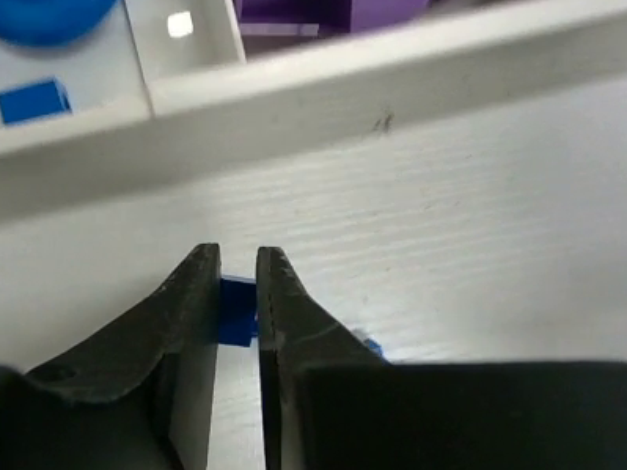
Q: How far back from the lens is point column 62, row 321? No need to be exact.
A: around 169 mm
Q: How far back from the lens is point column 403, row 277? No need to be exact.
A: around 193 mm
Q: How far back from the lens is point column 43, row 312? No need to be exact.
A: around 168 mm
